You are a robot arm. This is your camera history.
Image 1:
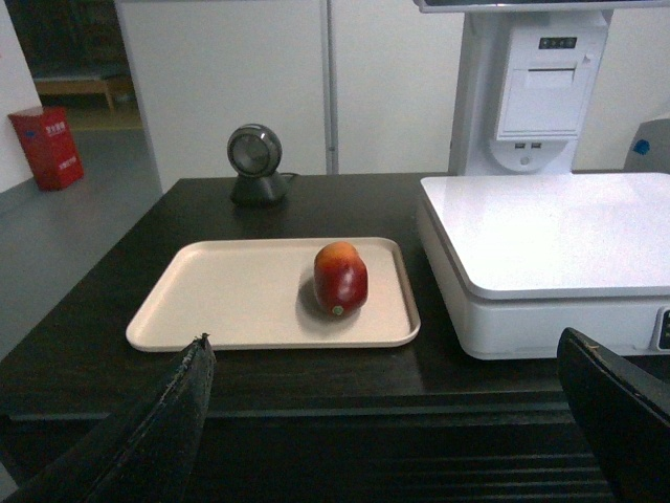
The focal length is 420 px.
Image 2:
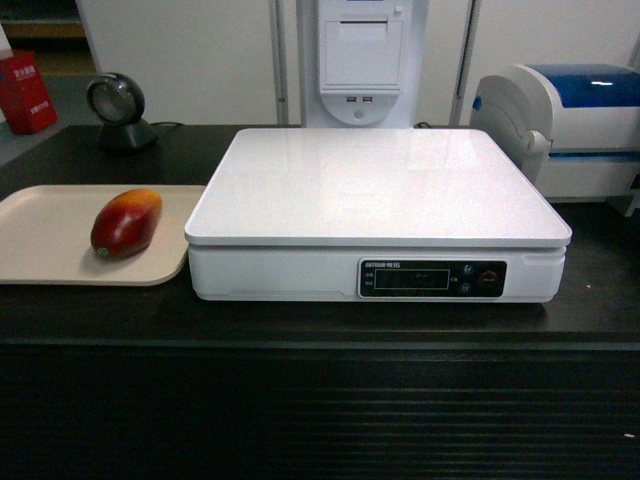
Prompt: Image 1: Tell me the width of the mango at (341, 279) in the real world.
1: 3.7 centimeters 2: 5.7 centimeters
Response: 2

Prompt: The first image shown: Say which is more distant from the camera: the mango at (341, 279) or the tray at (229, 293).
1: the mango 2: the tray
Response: 2

